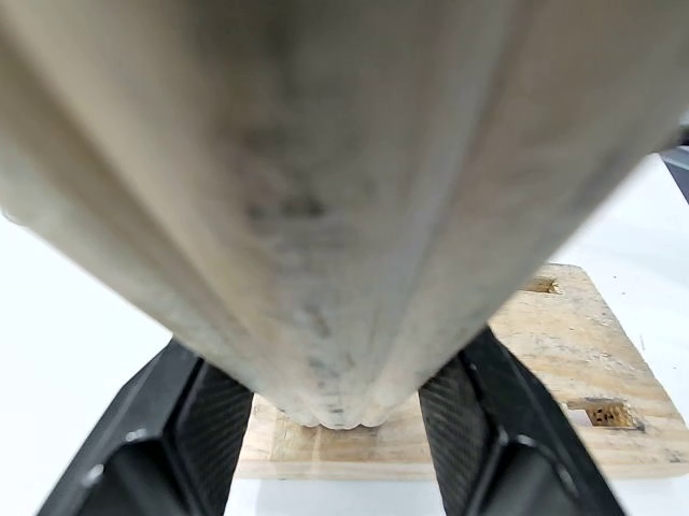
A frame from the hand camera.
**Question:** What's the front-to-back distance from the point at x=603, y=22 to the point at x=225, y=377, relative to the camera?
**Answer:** The point at x=225, y=377 is farther by 1.5 in.

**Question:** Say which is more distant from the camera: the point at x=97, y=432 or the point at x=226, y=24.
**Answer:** The point at x=97, y=432 lies farther out.

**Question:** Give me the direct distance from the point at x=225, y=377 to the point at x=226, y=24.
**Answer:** Close to 2.4 in.

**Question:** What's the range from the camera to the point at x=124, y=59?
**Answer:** It's about 1.1 in away.

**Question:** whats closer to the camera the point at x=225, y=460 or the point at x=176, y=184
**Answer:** That's the point at x=176, y=184.

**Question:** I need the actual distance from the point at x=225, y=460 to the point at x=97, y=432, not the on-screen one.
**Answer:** Approximately 1.0 in.

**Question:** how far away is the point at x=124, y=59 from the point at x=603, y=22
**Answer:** They're about 1.7 in apart.

